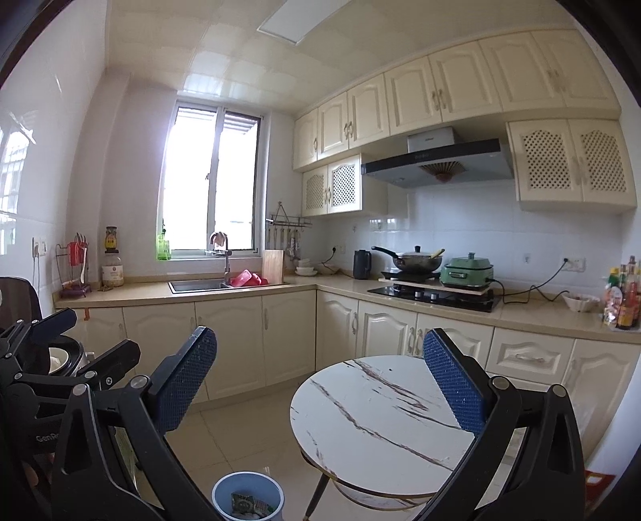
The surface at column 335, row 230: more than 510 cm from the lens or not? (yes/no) No.
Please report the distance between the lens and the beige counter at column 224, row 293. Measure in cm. 142.1 cm.
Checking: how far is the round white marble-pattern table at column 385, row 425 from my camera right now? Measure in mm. 457 mm.
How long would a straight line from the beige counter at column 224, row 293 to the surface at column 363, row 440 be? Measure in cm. 121.6 cm.
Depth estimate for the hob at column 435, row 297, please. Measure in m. 1.269 m.
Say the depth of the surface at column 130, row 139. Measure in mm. 1407 mm.
